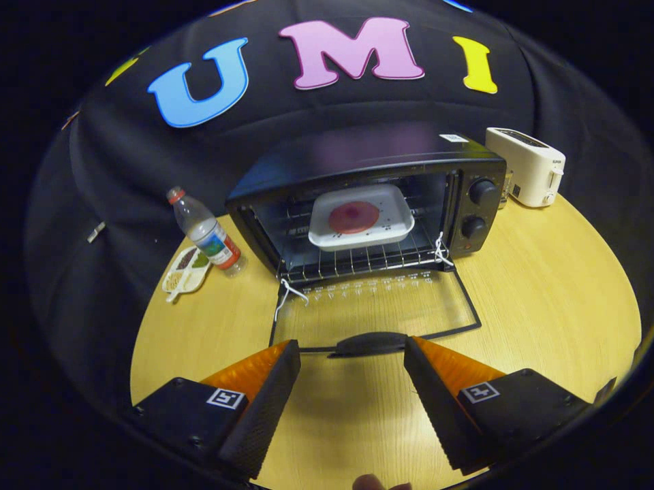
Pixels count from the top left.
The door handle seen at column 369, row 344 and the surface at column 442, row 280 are 146 millimeters apart.
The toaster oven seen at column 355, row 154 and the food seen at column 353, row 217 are 114 millimeters apart.
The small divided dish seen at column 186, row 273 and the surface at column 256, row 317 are 263 millimeters apart.
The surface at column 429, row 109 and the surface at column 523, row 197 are 387 millimeters apart.
